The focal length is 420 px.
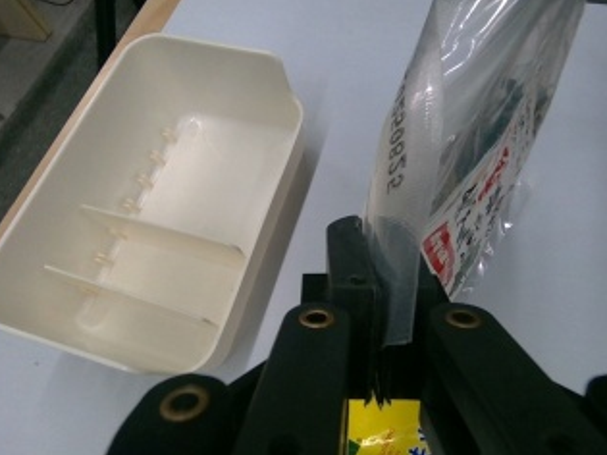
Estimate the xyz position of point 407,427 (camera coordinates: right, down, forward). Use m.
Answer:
(0.065, 0.125, 0.258)

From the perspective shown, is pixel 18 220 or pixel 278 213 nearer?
pixel 18 220

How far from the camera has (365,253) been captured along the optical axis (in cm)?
9.4

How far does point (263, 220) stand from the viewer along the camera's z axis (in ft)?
0.965

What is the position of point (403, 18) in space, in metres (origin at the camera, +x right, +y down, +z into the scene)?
(0.105, -0.218, 0.429)

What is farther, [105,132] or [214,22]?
[214,22]

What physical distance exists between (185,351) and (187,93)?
0.220 m

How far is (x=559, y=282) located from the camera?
29.7cm

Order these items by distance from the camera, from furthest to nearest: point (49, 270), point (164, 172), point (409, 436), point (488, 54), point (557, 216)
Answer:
point (164, 172)
point (557, 216)
point (49, 270)
point (409, 436)
point (488, 54)

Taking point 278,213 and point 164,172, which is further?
point 164,172

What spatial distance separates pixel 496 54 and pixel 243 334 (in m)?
0.265

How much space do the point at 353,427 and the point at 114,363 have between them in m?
0.148

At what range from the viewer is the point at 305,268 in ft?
1.080

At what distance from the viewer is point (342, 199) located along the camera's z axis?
1.149 ft

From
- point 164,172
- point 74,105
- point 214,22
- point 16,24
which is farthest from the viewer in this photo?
point 16,24

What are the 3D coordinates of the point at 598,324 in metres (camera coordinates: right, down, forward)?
(0.207, 0.068, 0.282)

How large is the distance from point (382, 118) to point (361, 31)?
0.115m

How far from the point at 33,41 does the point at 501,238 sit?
166.9 centimetres

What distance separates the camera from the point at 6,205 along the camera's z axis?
1.170 metres

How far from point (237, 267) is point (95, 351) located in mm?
112

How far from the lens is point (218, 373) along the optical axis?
30.6cm

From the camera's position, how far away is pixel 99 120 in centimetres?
31.5

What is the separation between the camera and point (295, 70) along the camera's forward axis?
16.44 inches
